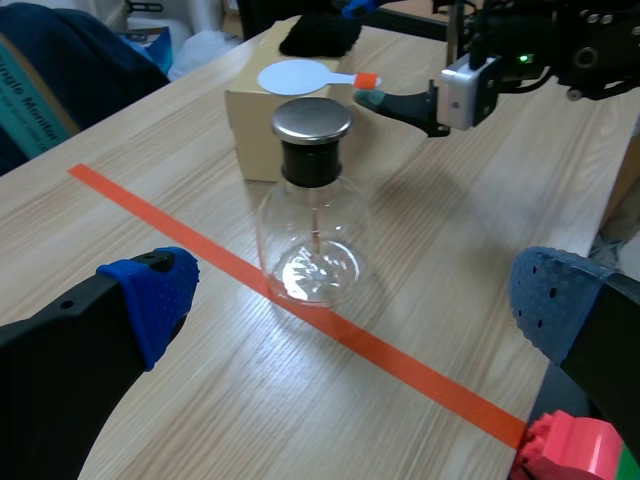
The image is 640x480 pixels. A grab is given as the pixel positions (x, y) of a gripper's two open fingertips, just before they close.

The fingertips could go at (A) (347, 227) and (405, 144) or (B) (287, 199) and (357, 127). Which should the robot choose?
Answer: B

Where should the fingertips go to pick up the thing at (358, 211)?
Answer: [[246, 171], [384, 163]]

